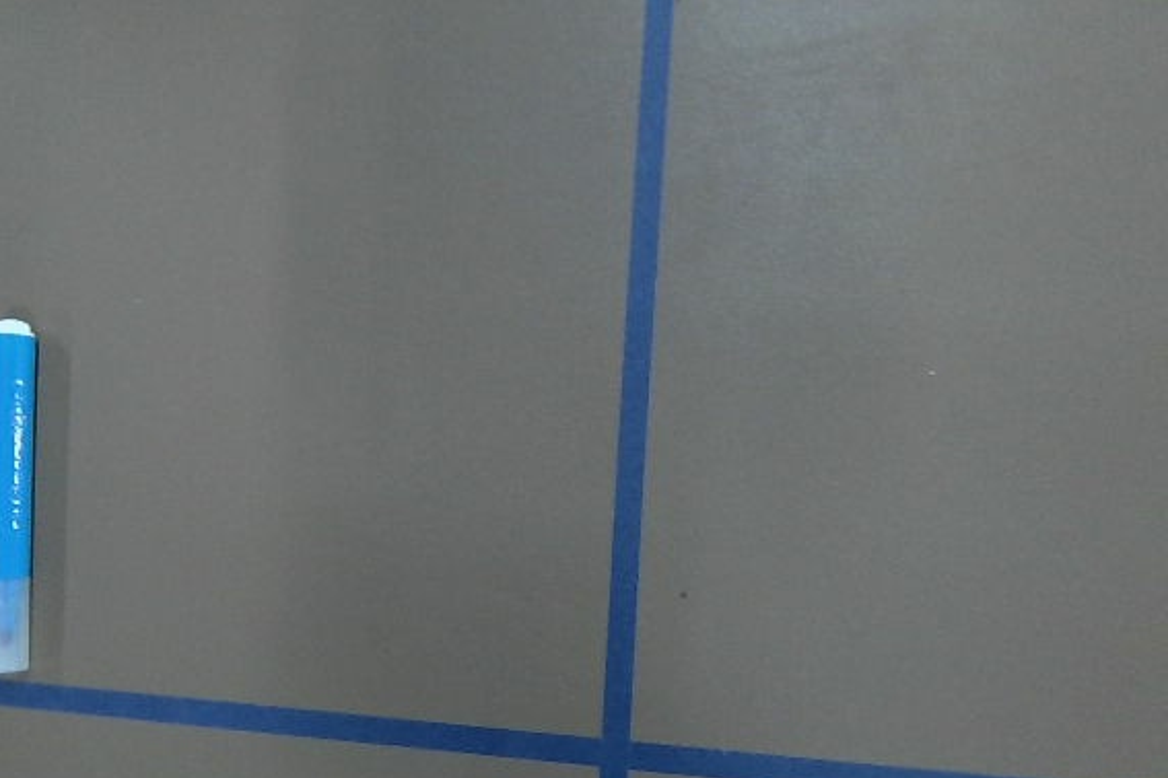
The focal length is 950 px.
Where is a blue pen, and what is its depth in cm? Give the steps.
Position in the image: (11, 392)
Opposite edges: (5, 672), (14, 320)
Apparent size = √((14 - 5)² + (672 - 320)²) = 352 px
Real size ≈ 13.4 cm
Depth = focal length × real size / apparent size = 950 × 13.4 / 352 = 36.2 cm
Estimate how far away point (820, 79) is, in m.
0.34
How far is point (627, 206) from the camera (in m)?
0.34
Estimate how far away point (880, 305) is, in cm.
33.1
